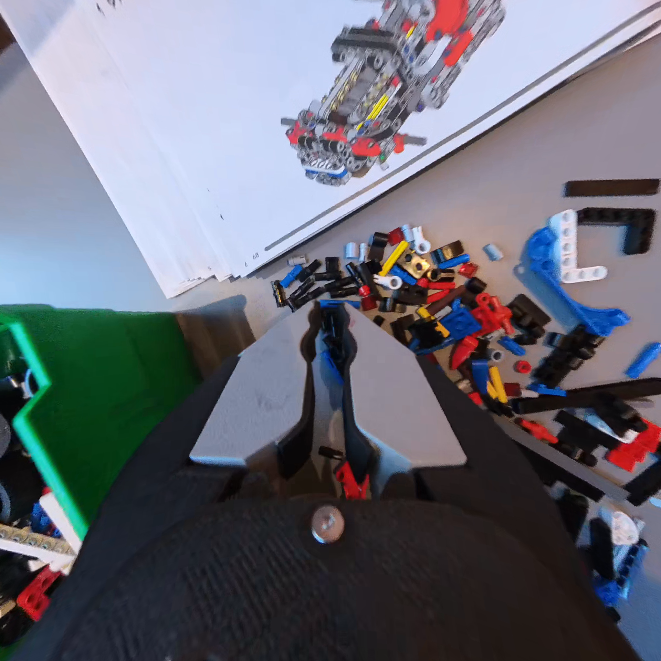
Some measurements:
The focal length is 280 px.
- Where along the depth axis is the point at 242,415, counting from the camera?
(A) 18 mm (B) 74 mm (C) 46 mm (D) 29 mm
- B
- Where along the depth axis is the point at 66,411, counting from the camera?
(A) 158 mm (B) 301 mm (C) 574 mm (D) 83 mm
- D
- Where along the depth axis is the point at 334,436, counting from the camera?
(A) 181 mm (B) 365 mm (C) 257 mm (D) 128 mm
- A
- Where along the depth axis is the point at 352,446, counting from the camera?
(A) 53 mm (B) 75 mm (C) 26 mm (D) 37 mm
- B
